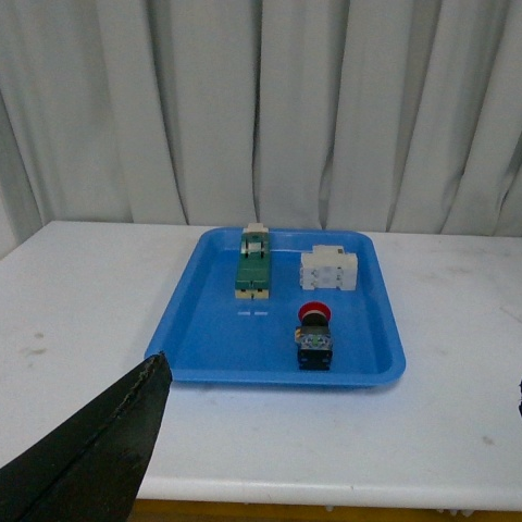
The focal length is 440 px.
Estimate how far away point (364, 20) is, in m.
0.57
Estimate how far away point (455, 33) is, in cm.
57.0
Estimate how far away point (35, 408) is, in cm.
41.3
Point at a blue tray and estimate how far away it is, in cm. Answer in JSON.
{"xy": [219, 337], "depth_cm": 50.8}
